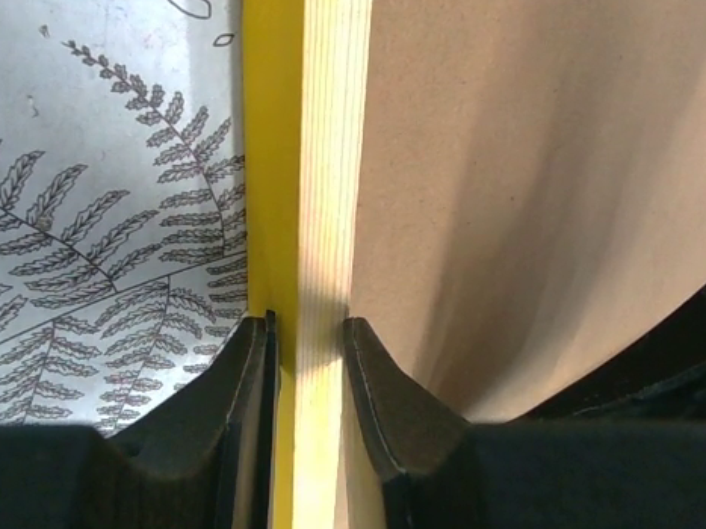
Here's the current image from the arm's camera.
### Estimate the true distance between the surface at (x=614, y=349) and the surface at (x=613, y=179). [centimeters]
11.1 cm

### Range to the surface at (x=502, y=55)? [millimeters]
163 mm

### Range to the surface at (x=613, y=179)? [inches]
9.2 in

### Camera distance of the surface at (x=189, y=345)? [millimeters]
148 mm

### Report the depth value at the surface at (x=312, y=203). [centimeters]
12.7 cm

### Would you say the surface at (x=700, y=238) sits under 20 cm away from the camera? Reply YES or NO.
NO

